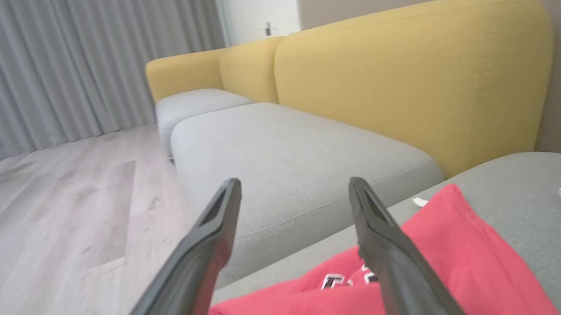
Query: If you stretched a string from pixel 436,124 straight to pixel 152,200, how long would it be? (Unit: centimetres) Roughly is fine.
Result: 129cm
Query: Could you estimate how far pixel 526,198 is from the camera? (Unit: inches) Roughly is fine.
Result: 14in
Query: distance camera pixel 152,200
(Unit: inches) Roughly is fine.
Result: 55in
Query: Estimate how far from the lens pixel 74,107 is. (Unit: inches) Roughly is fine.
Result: 115in
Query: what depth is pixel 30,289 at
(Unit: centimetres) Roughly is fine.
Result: 91cm
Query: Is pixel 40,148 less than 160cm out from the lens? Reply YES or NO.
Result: NO
